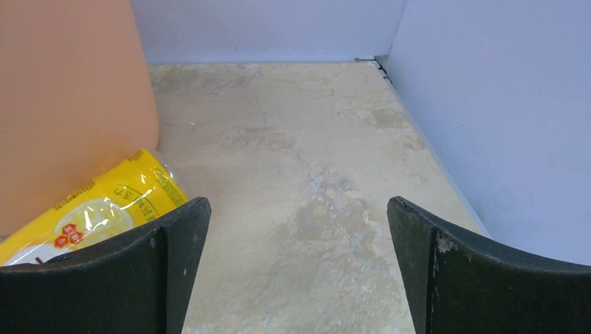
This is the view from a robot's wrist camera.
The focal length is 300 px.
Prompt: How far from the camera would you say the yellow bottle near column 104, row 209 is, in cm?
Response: It's roughly 20.5 cm from the lens.

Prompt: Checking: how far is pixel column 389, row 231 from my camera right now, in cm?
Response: I'd estimate 29.1 cm.

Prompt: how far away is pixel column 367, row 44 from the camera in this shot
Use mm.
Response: Pixel column 367, row 44 sits about 529 mm away.

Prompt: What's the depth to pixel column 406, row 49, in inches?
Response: About 19.0 in from the camera.

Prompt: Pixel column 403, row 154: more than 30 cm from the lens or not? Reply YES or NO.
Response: YES.

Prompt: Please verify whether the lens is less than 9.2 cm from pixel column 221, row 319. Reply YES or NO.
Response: NO.

